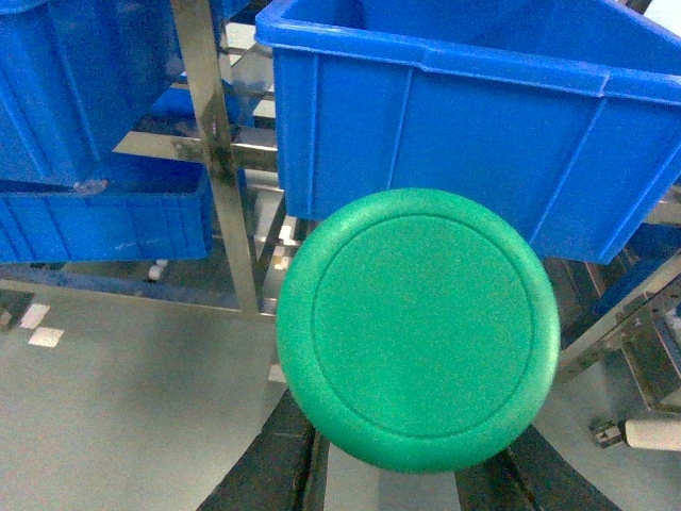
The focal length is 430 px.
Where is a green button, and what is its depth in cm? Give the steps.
Pixel: (417, 331)
Endpoints: (417, 188), (417, 472)
Size in the image = 472 − 188 = 284 px
True size ≈ 4.2 cm
Distance from the camera = focal length × true size ÷ size in the image = 430 × 4.2 ÷ 284 = 6.4 cm
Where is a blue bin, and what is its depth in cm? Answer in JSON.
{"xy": [479, 128], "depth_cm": 31.7}
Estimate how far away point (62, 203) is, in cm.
78.4
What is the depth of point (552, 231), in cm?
38.1
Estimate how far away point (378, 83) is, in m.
0.304
